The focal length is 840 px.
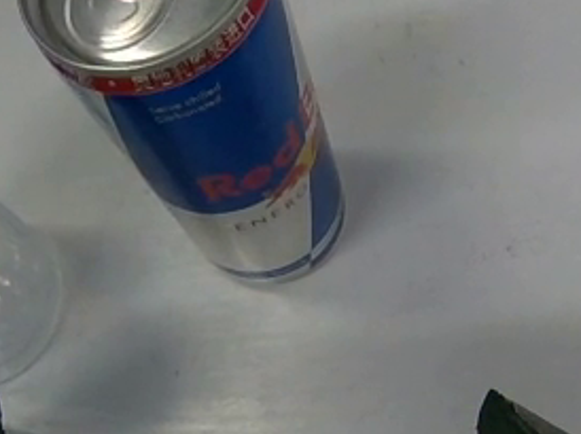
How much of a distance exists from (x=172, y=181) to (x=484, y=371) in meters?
0.119

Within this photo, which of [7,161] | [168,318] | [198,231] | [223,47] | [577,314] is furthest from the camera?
[7,161]

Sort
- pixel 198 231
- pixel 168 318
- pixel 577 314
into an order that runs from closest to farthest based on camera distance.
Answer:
pixel 198 231 → pixel 577 314 → pixel 168 318

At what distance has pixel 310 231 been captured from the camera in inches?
10.09

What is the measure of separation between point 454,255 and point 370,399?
55 mm

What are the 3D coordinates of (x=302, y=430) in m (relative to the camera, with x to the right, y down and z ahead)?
(0.004, 0.069, 0.263)

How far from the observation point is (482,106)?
0.965ft

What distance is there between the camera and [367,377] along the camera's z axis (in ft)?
0.870

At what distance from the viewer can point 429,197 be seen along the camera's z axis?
0.285m

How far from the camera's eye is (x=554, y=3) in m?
0.304

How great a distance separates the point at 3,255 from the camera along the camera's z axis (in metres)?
0.265

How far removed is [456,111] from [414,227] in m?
0.045

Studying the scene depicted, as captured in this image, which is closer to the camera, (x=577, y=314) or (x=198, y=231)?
(x=198, y=231)

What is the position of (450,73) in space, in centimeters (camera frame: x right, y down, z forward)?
(5.6, -5.0, 30.1)

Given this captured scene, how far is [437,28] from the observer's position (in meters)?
0.309

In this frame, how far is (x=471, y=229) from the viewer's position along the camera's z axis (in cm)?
27.8

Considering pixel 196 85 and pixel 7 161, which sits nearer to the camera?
pixel 196 85

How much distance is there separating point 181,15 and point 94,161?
0.158 m

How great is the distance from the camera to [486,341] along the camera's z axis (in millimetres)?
263

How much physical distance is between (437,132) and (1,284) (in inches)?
6.08

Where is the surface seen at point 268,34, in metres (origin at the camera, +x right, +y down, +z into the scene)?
(-0.005, -0.037, 0.176)

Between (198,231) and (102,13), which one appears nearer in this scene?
(102,13)

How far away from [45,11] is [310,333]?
141 mm
